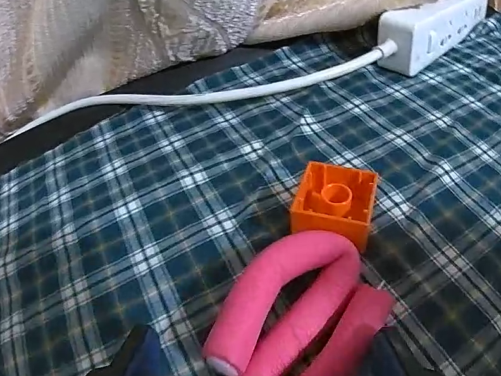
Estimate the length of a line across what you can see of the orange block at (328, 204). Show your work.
Physical span ~ 3.2 cm
Edges: (294, 198), (372, 212)
Apparent span = sqrt((372 - 294)**2 + (212 - 198)**2) = 79 px
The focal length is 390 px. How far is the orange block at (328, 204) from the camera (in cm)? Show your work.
Depth = focal length * physical span / apparent span = 390 * 3.2 / 79 = 15.8 cm
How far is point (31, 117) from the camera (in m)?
0.26
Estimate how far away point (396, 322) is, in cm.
14.0
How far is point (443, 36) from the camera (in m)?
0.26
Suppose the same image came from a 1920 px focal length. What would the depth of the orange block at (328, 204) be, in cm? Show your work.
Depth = focal length * physical span / apparent span = 1920 * 3.2 / 79 = 77.8 cm
